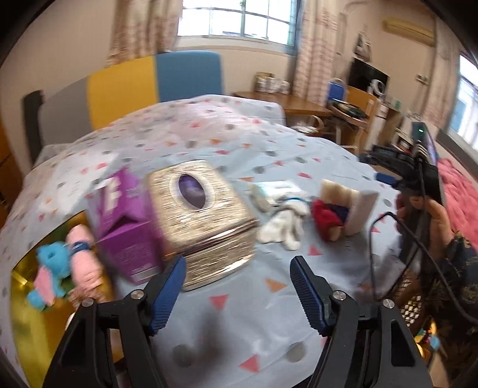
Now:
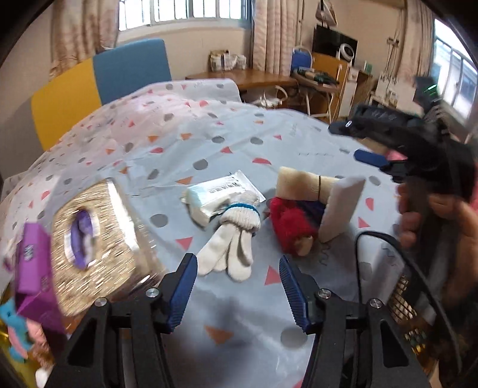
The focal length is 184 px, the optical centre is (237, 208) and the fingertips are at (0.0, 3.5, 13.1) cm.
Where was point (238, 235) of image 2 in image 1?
[294, 218]
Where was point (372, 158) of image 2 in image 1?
[385, 178]
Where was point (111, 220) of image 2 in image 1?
[223, 184]
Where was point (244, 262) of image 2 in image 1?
[296, 238]
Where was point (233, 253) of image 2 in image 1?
[289, 230]
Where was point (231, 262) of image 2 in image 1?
[288, 236]
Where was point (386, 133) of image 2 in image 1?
[388, 162]
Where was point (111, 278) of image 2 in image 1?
[227, 218]
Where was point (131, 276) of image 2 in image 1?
[243, 217]
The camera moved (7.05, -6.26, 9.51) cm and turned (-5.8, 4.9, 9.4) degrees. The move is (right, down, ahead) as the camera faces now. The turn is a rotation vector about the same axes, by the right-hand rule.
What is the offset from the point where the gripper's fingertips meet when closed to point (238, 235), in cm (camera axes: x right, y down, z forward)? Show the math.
In image 1: (294, 218)
Lens distortion: small
With the camera's turn undone = (294, 218) rotated by (5.8, -4.9, -9.4) degrees = (277, 191)
Parallax in y = 191 - 235 = -44 px
Pixels from centre = 191 - 208 = -17 px
Depth = (focal length * move down - pixels from centre * move ahead) / parallax = (184 * (-6.26) - (-17) * 9.51) / (-44) = (-1151.84 - (-161.67)) / (-44) = -990.17 / (-44) = 22.5 cm
Right of the camera = (x - centre x) * depth / focal length = (238 - 237) * 22.5 / 184 = 0.1 cm
Down from the camera = (y - centre y) * depth / focal length = (235 - 208) * 22.5 / 184 = 3.3 cm
From the fingertips = (right, down, depth) - fingertips = (0.1, 3.3, 22.5) - (0.0, 3.5, 13.1) = (0.1, -0.2, 9.4) cm
Is that point where the fingertips would close? no
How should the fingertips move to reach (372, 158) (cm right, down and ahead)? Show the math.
In image 1: (385, 178)
Lens distortion: too large to triangulate
Depth by eye: about 19.1 cm
Right of the camera: about 18.2 cm
Down from the camera: about -6.7 cm
From the fingertips = (right, down, depth) - fingertips = (18.2, -6.7, 19.1) - (0.0, 3.5, 13.1) = (18.2, -10.2, 6.0) cm
Is that point where the fingertips would close? no
